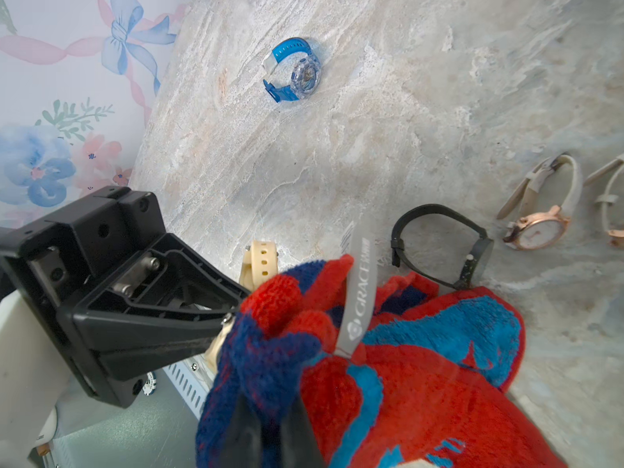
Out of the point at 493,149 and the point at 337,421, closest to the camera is the point at 337,421.
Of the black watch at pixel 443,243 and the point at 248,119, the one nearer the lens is the black watch at pixel 443,243.
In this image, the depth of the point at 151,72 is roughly 54.8 centimetres.
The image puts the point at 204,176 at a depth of 41.2 centimetres.
